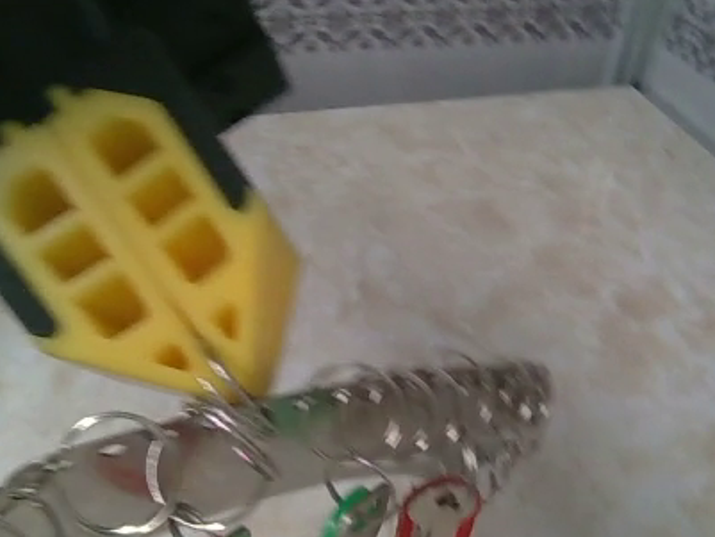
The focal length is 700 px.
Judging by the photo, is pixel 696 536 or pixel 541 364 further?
pixel 541 364

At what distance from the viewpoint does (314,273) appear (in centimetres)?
53.6

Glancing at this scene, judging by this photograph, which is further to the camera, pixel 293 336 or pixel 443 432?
pixel 293 336

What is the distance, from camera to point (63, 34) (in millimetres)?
136

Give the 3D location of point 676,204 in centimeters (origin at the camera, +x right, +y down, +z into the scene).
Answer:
(29.0, -5.8, 62.5)

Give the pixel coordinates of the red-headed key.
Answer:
[432,534]

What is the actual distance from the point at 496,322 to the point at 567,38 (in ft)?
1.59

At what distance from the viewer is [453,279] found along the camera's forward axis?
0.54 metres

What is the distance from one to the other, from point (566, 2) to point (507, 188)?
30.4cm

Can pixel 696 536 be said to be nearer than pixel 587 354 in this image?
Yes

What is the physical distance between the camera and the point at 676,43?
0.80m

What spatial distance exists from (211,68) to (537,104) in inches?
25.66

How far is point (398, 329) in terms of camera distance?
49.1cm

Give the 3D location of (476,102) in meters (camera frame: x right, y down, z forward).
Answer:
(0.131, -0.180, 0.775)

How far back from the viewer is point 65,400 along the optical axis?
43.4cm

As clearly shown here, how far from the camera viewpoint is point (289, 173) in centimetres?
64.7

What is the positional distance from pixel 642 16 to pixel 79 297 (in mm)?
846

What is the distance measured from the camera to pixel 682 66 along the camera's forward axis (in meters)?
0.80
